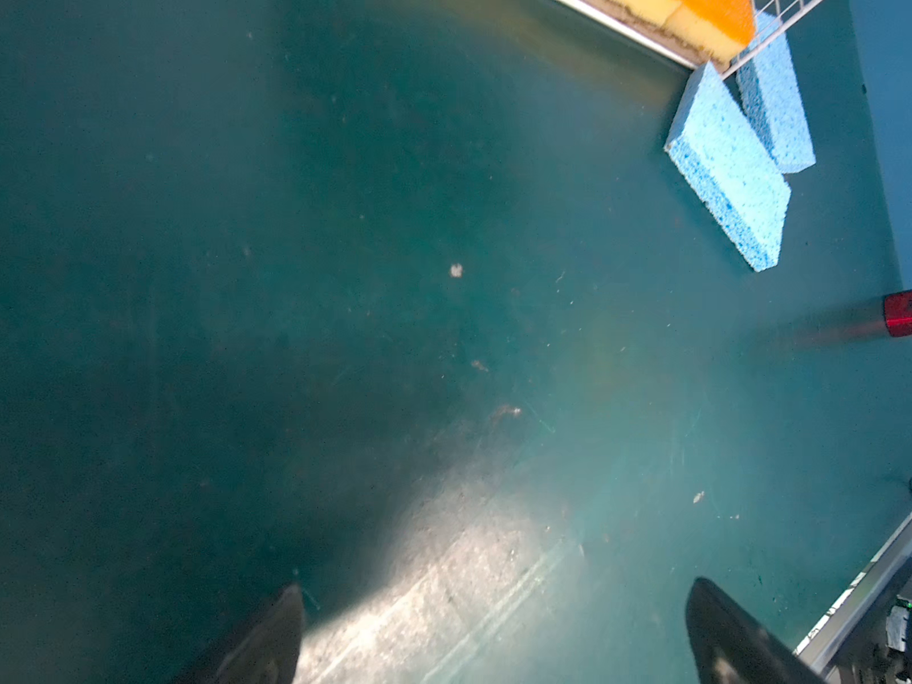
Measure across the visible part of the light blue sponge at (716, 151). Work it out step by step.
Physical size ≈ 12.3 cm
Edge pixels: (682, 97), (779, 251)
Size in pixels = sqrt((779 - 682)^2 + (251 - 97)^2) = 182 px
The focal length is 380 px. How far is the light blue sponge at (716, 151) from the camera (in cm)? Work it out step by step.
Distance = focal length * physical size / size in pixels = 380 * 12.3 / 182 = 25.7 cm
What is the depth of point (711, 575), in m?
0.22
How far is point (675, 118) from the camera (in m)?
0.25
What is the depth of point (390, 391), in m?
0.14
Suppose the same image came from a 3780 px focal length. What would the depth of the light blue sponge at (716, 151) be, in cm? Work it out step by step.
Distance = focal length * physical size / size in pixels = 3780 * 12.3 / 182 = 255.5 cm
